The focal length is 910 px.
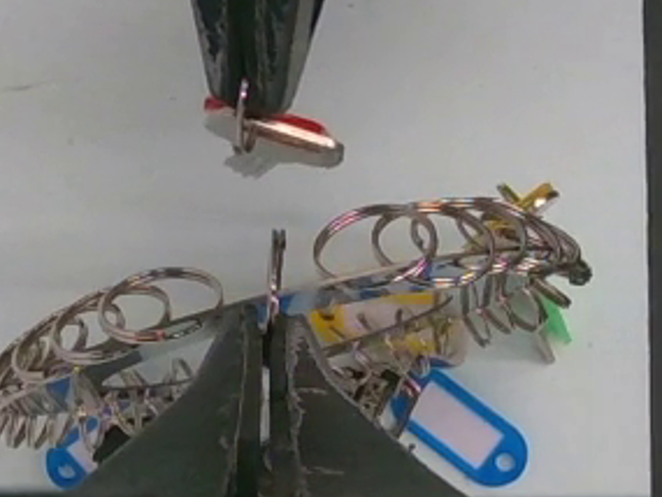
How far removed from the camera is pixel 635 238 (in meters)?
0.306

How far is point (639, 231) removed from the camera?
306 millimetres

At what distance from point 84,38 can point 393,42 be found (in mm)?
114

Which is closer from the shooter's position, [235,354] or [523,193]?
[235,354]

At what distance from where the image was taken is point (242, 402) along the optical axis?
3.99 inches

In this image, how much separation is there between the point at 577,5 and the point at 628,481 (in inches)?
6.30

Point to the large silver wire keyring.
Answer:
(433, 247)

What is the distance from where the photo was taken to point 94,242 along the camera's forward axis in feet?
1.054

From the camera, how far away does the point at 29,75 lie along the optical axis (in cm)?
33.0

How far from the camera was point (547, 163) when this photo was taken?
1.021ft

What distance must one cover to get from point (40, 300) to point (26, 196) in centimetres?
3.9

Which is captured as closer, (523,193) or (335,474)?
(335,474)

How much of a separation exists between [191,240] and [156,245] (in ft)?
0.042

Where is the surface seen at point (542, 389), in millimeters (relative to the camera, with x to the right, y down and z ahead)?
(69, 46, 303)

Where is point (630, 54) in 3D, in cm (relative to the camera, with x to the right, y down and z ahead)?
(10.2, -6.6, 31.3)

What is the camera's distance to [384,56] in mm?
320

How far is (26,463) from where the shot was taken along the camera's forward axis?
12.37 inches
